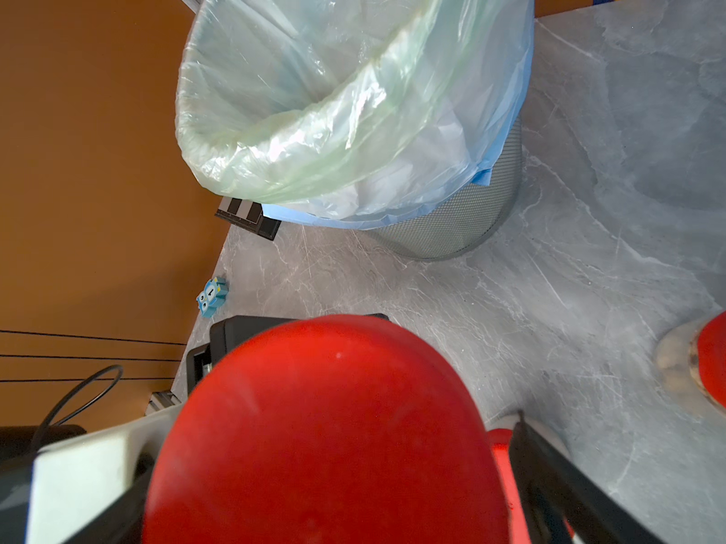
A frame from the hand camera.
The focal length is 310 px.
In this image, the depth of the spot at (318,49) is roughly 0.333 meters.
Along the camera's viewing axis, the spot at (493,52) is 0.162 meters out.
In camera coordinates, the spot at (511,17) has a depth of 0.170 meters.
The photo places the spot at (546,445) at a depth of 0.082 meters.
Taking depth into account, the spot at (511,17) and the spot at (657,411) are 0.312 meters apart.
